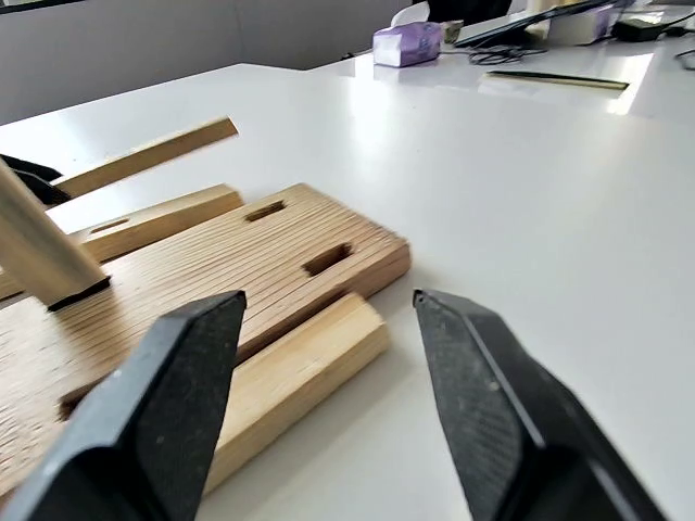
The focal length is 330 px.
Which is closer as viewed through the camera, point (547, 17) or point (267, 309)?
point (267, 309)

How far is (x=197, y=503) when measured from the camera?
0.071m

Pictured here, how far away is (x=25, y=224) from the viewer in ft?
0.535

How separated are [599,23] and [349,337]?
92.3cm

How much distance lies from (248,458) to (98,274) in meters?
0.136

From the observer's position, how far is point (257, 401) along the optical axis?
131mm

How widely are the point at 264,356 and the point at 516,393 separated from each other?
110 millimetres

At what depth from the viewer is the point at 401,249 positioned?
19.4cm

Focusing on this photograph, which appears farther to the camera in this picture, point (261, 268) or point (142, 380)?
point (261, 268)

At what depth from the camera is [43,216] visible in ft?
0.559

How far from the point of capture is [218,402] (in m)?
0.082

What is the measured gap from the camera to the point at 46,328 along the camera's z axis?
0.171 m

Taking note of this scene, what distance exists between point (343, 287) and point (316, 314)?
21 mm

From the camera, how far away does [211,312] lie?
3.16 inches

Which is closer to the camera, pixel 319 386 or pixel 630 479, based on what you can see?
pixel 630 479

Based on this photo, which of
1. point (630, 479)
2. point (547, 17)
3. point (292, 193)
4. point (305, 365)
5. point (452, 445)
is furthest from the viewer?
point (547, 17)

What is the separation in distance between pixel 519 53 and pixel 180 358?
2.822 ft

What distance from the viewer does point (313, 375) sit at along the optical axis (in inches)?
5.42

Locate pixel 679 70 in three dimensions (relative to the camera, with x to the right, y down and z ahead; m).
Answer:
(0.507, -0.315, 0.479)

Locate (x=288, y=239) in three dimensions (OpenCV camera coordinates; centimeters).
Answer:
(-3.3, -2.5, 20.4)

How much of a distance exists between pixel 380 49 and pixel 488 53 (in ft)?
0.743

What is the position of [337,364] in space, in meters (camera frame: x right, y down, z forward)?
(-0.002, 0.037, 0.143)

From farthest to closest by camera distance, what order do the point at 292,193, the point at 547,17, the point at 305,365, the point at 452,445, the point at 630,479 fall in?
the point at 547,17 → the point at 292,193 → the point at 305,365 → the point at 452,445 → the point at 630,479
